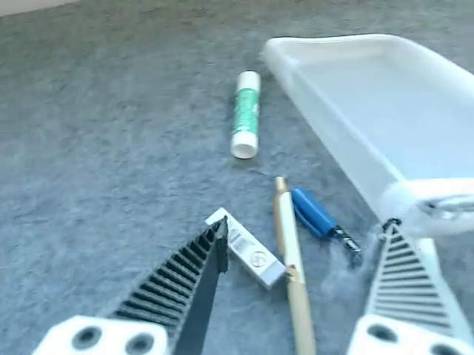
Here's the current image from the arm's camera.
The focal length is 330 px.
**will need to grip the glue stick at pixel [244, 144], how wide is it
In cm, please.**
I'd say 2.1 centimetres.

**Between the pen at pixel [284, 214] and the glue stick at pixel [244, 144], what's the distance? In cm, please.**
They're about 6.5 centimetres apart.

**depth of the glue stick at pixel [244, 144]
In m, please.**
I'd estimate 0.268 metres.

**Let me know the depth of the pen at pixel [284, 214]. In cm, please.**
Close to 24.1 centimetres.

